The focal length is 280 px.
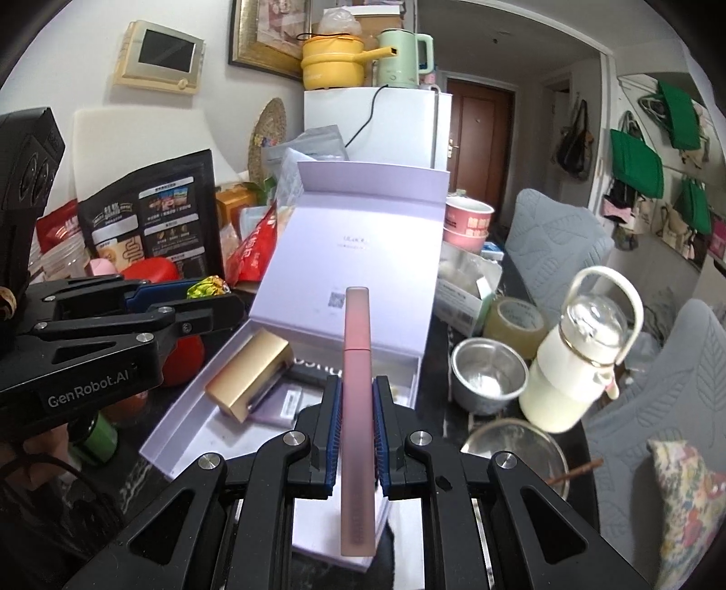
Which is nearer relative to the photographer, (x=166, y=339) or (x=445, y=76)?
(x=166, y=339)

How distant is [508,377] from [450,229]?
0.802ft

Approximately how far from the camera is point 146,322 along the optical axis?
0.086 m

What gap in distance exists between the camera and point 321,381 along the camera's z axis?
31.1 cm

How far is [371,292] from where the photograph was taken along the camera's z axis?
1.089ft

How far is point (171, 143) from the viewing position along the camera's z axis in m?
0.402

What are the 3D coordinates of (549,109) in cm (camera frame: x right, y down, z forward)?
(195.1, -202.4, 176.2)

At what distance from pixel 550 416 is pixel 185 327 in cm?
34.4

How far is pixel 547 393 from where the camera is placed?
23.9 cm

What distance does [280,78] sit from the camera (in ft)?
2.323

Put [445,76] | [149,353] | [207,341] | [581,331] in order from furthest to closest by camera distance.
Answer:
[445,76]
[207,341]
[581,331]
[149,353]

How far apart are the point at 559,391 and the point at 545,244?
1.622 feet

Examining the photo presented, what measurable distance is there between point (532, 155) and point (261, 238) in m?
3.235

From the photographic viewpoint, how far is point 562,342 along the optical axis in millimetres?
227

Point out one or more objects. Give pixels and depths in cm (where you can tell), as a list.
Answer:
- white bottle [576,359]: 20.7 cm
- tape roll [517,325]
- gold case [247,377]: 26.5 cm
- glass mug [538,449]
- steel bowl [488,379]: 32.6 cm
- box lid [363,254]: 35.3 cm

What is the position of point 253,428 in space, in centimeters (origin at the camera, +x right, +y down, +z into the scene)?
(-11.3, 13.1, 27.3)

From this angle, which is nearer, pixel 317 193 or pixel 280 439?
pixel 280 439

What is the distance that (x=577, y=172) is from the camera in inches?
51.77
